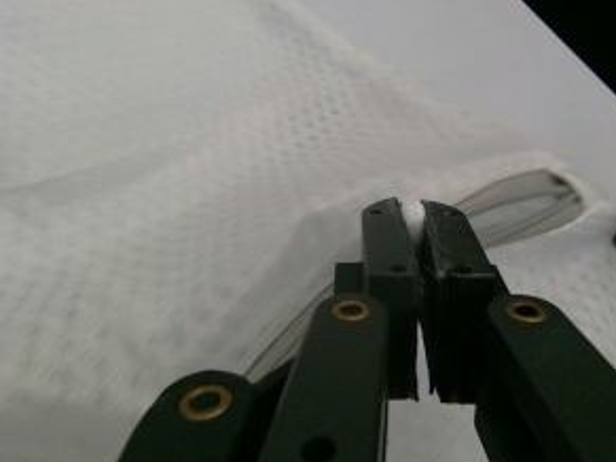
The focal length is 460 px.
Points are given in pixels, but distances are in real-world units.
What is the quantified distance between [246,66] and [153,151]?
0.213 feet

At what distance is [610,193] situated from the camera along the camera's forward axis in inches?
10.81

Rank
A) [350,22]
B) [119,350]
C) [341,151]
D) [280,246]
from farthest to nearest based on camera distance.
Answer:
1. [350,22]
2. [341,151]
3. [280,246]
4. [119,350]

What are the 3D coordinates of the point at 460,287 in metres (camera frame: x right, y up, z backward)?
(0.026, -0.010, -0.076)

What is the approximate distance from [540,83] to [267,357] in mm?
293

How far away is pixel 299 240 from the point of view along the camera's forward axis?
157mm

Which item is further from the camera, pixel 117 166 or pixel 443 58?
pixel 443 58

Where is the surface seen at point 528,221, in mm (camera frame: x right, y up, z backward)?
(76, 3, -151)

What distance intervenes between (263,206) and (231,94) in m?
0.056

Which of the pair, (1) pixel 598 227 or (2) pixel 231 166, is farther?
(2) pixel 231 166

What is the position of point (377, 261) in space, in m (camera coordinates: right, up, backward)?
(0.013, -0.006, -0.084)

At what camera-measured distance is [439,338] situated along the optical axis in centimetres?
7.9

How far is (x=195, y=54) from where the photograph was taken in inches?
7.93

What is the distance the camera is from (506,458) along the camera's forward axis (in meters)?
0.066

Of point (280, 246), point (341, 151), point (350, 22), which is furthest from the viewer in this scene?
point (350, 22)

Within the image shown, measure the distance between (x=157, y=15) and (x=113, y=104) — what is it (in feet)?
0.182

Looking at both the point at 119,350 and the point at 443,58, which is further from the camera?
the point at 443,58

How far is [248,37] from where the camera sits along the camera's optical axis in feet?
0.719

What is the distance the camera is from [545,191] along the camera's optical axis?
152mm

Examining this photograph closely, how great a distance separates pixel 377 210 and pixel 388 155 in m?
0.110

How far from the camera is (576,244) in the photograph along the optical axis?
0.147 metres

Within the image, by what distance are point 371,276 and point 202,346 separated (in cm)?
6.7

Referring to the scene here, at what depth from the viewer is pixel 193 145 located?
0.178 metres
